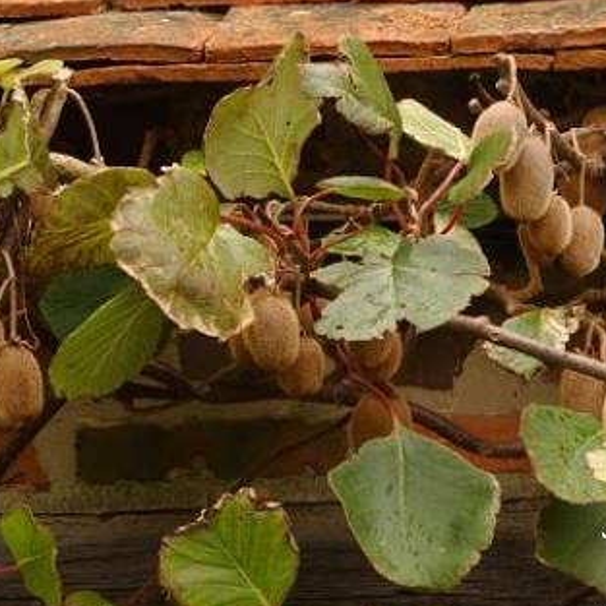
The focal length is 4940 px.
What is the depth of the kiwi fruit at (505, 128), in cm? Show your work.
Edge pixels: (499, 101), (499, 169)
Actual size ~ 4.8 cm
Size in pixels = 169 - 101 = 68 px
Depth = focal length * actual size / size in pixels = 4940 * 4.8 / 68 = 348.7 cm
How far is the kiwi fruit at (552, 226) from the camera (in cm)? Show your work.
Edge pixels: (571, 207), (533, 251)
Actual size ~ 4.2 cm
Size in pixels = sqrt((571 - 533)**2 + (251 - 207)**2) = 58 px
Depth = focal length * actual size / size in pixels = 4940 * 4.2 / 58 = 357.7 cm
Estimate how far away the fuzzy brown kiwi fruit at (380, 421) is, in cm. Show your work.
Edge pixels: (349, 423), (412, 423)
Actual size ~ 4.5 cm
Size in pixels = 412 - 349 = 63 px
Depth = focal length * actual size / size in pixels = 4940 * 4.5 / 63 = 352.9 cm
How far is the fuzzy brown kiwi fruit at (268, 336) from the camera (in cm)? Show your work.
Edge pixels: (270, 290), (270, 372)
Actual size ~ 5.8 cm
Size in pixels = 372 - 290 = 82 px
Depth = focal length * actual size / size in pixels = 4940 * 5.8 / 82 = 349.4 cm
